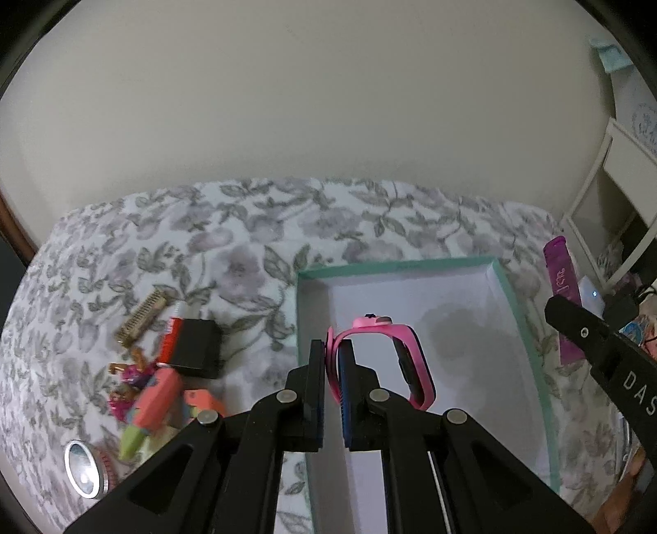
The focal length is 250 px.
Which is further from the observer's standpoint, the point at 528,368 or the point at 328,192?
the point at 328,192

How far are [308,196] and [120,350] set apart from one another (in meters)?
0.33

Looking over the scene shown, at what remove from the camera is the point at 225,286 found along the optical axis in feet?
0.87

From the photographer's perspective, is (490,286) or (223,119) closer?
(490,286)

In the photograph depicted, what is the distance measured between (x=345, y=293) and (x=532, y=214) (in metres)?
0.40

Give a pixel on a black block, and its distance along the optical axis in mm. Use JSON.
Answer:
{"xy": [195, 347], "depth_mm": 197}

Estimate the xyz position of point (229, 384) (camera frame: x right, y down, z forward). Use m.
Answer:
(-0.090, 0.094, 0.205)

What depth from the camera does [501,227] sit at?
32.2cm

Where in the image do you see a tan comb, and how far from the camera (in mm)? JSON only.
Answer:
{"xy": [142, 314], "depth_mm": 230}

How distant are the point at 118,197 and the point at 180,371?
0.49 m

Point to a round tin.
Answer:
(84,466)

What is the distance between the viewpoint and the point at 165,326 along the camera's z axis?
0.24m

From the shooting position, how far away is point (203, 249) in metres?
0.30

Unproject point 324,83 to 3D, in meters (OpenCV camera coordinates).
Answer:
(-0.005, -0.282, 0.277)

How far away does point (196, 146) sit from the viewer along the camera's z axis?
35.0 cm

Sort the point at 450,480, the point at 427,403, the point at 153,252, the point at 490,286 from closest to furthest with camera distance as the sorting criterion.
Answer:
the point at 450,480 < the point at 427,403 < the point at 490,286 < the point at 153,252

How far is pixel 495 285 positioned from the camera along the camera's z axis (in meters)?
0.25

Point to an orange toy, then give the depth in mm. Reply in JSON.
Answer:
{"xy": [154, 397], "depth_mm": 160}

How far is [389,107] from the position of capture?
0.30 meters

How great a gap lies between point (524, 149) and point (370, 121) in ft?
0.93

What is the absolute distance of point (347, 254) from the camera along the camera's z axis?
0.931 ft

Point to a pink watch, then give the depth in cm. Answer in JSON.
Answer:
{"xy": [386, 357], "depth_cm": 21.8}

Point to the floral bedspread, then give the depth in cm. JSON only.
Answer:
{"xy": [230, 255], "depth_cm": 28.8}
